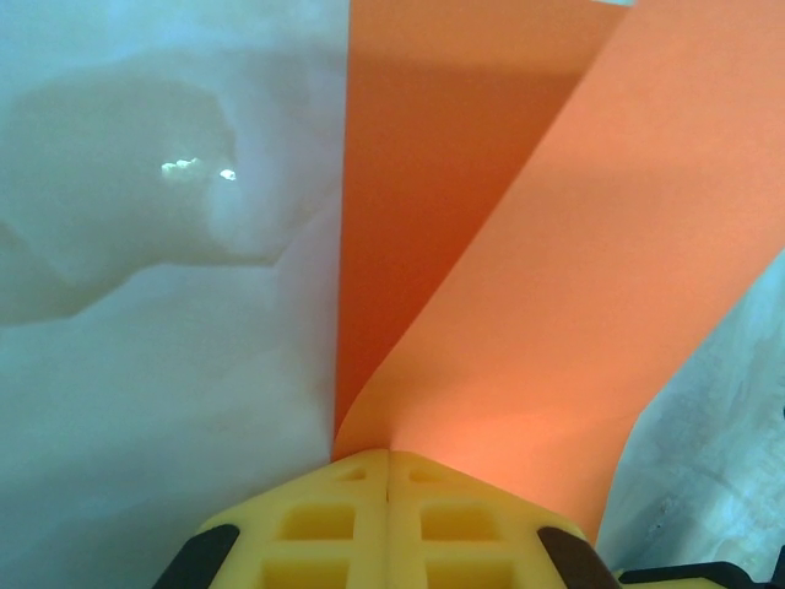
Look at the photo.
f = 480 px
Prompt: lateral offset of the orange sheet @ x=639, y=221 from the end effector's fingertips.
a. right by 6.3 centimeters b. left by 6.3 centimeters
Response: a

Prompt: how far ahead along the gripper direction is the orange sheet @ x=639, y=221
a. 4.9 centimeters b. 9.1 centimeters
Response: a

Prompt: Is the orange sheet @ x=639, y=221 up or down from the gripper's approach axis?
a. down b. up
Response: b

